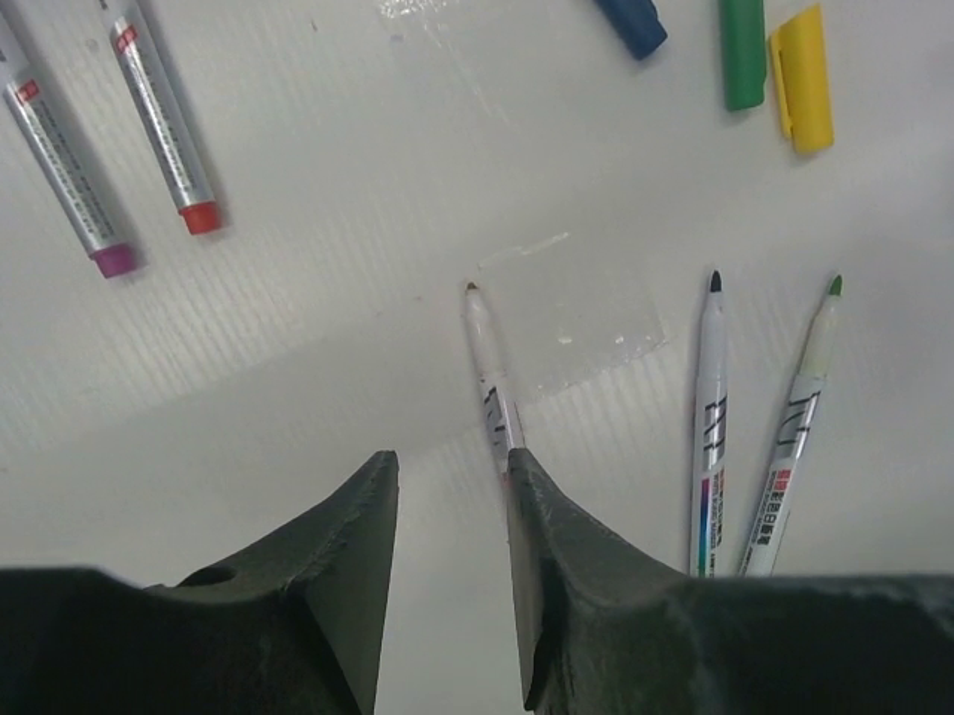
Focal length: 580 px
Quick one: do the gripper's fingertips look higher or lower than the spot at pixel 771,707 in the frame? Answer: The gripper's fingertips are higher in the frame.
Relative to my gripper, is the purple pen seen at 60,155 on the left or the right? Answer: Easy: left.
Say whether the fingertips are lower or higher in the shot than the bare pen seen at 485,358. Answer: The fingertips are lower in the shot.
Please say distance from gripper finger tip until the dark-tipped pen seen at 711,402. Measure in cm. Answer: Looks like 9.9 cm.
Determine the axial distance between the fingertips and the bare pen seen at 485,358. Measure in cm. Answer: About 4.7 cm along the axis.
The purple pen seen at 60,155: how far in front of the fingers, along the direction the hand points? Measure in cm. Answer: Estimated 6.8 cm.
